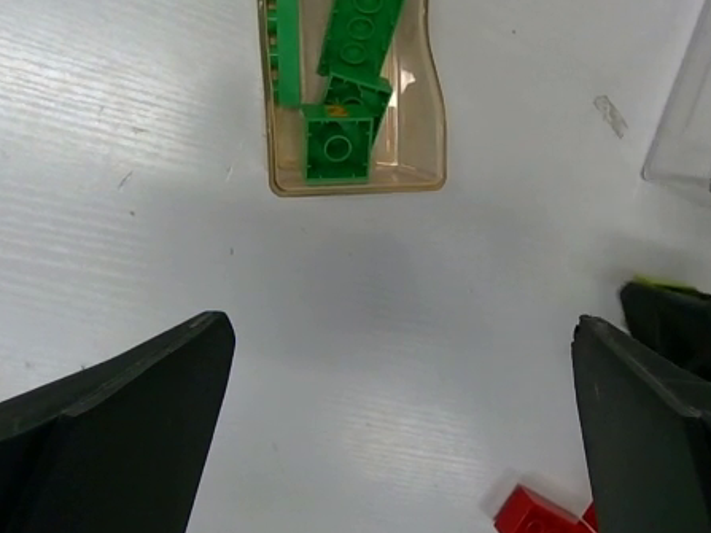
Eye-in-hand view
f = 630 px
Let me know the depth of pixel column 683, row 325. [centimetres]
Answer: approximately 28 centimetres
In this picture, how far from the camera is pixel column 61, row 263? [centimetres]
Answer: approximately 32 centimetres
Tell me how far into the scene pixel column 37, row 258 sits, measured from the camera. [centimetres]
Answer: approximately 32 centimetres
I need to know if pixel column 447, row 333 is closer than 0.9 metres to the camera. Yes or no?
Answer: yes
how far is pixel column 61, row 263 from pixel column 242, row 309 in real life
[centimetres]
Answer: approximately 9 centimetres
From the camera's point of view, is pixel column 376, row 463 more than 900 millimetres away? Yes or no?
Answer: no
